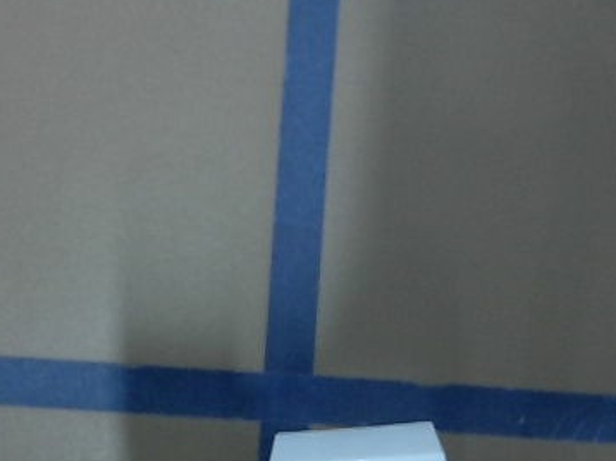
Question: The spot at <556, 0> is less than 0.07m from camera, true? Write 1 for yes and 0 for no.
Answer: 0

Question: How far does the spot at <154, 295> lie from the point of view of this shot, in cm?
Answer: 17

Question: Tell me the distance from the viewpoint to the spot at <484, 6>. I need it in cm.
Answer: 16

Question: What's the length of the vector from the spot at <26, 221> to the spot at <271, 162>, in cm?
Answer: 5

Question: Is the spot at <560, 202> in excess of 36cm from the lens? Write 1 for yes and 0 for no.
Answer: 0

